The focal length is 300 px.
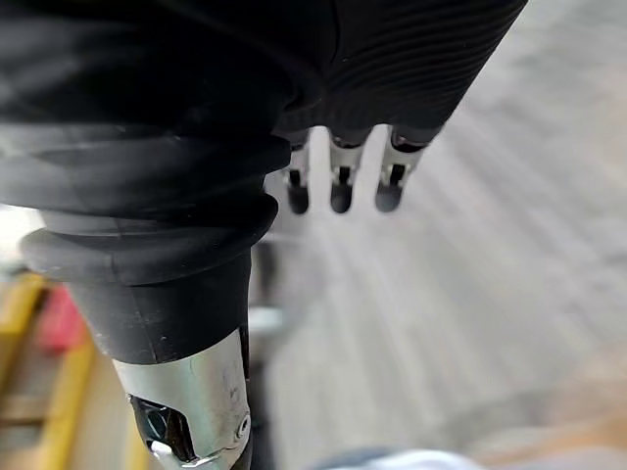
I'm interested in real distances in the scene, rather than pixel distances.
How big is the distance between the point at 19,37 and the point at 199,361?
0.063 meters

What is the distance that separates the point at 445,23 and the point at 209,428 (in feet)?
0.336

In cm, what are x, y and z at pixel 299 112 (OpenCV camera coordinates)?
(-0.1, -3.3, 7.3)

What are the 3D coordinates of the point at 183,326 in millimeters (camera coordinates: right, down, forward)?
(-26, 17, 64)

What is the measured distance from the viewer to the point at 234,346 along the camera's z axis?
2.87 inches

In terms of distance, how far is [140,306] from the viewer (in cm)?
6.0

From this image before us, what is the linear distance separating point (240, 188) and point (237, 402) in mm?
57

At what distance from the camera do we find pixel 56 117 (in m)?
0.040

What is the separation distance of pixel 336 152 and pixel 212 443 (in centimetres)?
12.2

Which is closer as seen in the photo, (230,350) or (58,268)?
(58,268)

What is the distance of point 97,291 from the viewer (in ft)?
0.182

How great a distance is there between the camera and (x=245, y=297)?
78mm

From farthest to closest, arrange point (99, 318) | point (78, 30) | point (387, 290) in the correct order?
point (387, 290) > point (99, 318) > point (78, 30)

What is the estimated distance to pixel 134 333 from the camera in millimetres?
63

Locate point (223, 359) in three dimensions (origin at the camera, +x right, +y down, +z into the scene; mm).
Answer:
(-19, 27, 71)

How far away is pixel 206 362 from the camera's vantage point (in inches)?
2.72

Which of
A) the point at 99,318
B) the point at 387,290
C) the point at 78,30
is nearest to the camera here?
the point at 78,30

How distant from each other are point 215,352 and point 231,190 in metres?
0.038

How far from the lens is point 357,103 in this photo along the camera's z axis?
71 mm

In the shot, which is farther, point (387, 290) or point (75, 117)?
point (387, 290)

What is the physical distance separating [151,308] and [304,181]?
0.089 metres

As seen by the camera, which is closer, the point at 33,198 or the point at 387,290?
the point at 33,198

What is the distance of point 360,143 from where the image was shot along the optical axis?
0.417 feet
